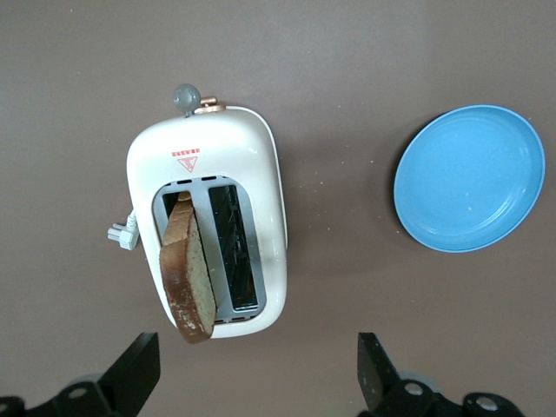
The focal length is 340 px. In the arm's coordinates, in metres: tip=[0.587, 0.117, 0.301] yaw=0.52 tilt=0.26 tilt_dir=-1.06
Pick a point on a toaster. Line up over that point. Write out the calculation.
Toaster: pixel (261, 174)
Where the gripper would land: (269, 223)
Error right in the image ≈ -0.005 m
Error up in the image ≈ 0.046 m
Image right, in the arm's axes = (cos(yaw), sin(yaw)) = (cos(0.52), sin(0.52)) = (0.868, 0.497)
Image up, in the arm's axes = (-sin(yaw), cos(yaw)) = (-0.497, 0.868)
Move = error right · image right + error up · image up = -0.005 · (0.868, 0.497) + 0.046 · (-0.497, 0.868) = (-0.027, 0.037) m
Target = tip + move = (0.587, 0.117) + (-0.027, 0.037) = (0.560, 0.154) m
Distance to move = √((-0.027)² + 0.037²) = 0.046 m
Already lined up (within 0.02 m)? 0.046 ≥ 0.02, so no
